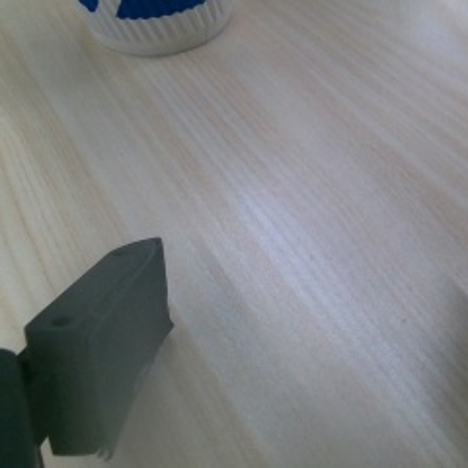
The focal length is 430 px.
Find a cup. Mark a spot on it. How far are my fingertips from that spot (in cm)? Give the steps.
Where the fingertips would meet: at (327, 258), depth ≈ 11.2 cm
Cup: at (137, 26), depth ≈ 14.0 cm
Forward = object depth - fingertip depth = 14.0 - 11.2 = 2.8 cm
Right of the fingertips ≈ -6.1 cm
Down from the fingertips ≈ -7.5 cm
Total distance = √(forward² + right² + down²) = √(2.8² + (-6.1)² + (-7.5)²) = 10.1 cm
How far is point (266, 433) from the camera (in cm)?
9.5
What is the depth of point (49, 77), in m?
0.147
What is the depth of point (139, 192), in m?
0.125
